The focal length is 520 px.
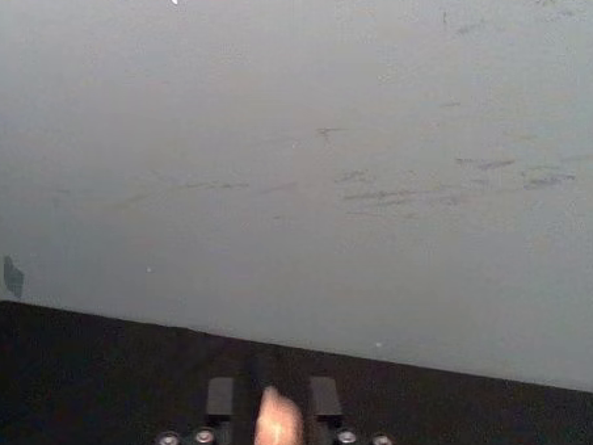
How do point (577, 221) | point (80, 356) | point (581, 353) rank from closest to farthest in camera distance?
point (577, 221) < point (581, 353) < point (80, 356)

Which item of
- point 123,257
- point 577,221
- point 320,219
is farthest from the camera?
point 123,257

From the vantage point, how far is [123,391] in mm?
510

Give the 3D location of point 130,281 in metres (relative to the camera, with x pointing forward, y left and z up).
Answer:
(0.645, 0.213, -0.076)

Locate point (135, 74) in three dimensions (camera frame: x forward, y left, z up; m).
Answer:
(0.518, 0.165, 0.152)

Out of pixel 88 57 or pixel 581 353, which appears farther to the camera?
pixel 88 57

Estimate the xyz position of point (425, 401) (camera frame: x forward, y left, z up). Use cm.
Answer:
(42.1, -10.3, -14.3)

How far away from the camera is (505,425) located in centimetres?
38.4

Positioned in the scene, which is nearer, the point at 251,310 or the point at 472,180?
the point at 472,180

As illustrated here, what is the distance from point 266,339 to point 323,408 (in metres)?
0.421

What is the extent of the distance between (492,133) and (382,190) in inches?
3.74

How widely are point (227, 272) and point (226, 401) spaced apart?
0.411 meters

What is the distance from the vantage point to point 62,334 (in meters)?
0.661

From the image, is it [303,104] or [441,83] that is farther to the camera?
[303,104]

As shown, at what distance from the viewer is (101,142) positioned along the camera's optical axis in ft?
1.901

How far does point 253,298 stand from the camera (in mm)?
549

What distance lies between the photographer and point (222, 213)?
0.528 meters

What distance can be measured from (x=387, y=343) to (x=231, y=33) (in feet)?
1.023

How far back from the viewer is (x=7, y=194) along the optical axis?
0.717 metres

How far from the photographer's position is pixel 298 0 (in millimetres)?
411

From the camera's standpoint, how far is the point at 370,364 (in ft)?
1.561

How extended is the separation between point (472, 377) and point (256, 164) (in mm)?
262

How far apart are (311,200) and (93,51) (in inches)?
11.33
